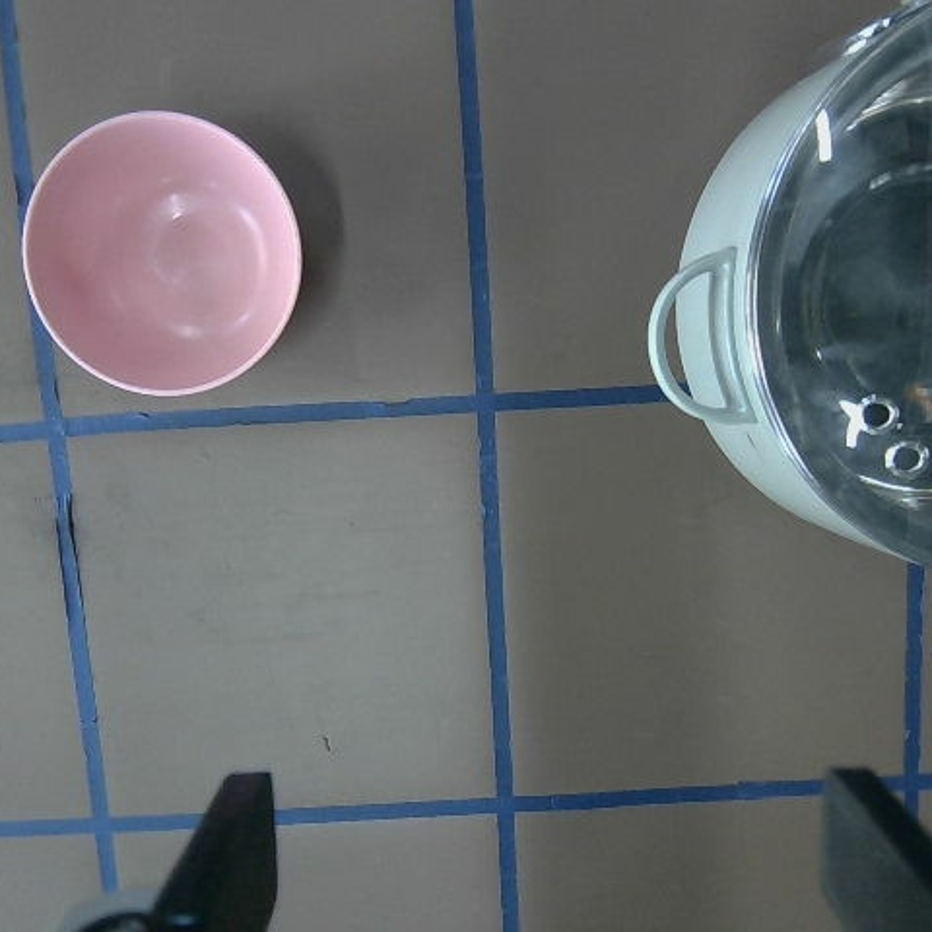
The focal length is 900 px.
Q: Identify whether the small pink bowl near (160, 224) is left or right of the gripper in the image.
A: left
Q: After a 700 millimeters push forward along its pointing axis, is the end effector still shy of the small pink bowl near (160, 224)?
A: no
Q: End effector frame, image vertical: up or down toward the small pink bowl near (160, 224)?
A: up
